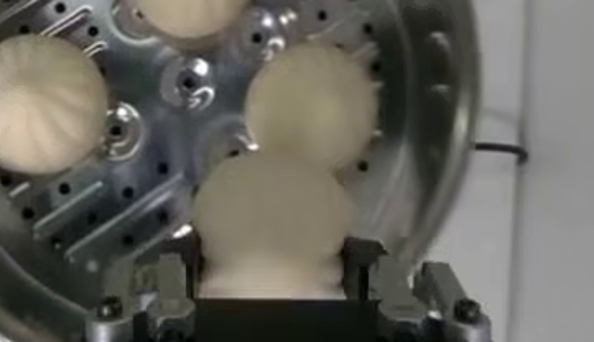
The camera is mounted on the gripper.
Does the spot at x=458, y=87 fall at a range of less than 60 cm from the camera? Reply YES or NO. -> YES
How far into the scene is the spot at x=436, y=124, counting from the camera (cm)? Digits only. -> 29.1
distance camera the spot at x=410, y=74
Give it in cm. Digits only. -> 32.2
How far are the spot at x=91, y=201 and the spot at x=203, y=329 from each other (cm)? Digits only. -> 18.4
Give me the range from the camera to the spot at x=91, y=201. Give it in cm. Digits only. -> 30.9
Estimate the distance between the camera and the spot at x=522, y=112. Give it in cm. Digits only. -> 52.1
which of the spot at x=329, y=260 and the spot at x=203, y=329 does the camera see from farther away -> spot at x=329, y=260
